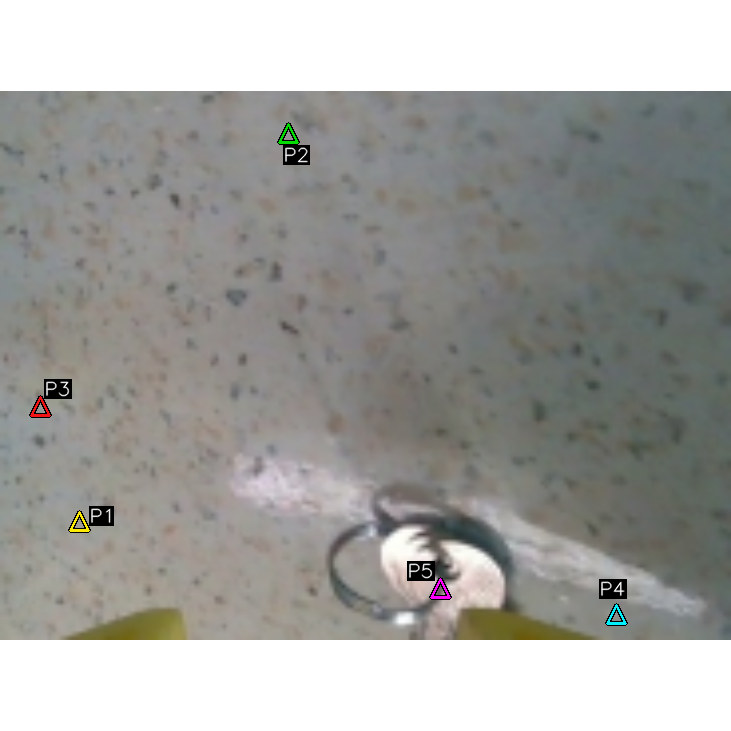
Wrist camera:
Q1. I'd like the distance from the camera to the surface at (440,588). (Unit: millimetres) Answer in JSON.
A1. {"result_mm": 120}

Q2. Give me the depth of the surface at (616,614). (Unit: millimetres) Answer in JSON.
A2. {"result_mm": 109}

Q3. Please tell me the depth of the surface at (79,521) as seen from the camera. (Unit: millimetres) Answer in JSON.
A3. {"result_mm": 154}

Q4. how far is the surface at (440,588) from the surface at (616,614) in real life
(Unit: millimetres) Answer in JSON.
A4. {"result_mm": 29}

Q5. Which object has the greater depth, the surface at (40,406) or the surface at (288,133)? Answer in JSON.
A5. {"result": "surface at (40,406)"}

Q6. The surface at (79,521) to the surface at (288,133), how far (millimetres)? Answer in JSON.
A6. {"result_mm": 106}

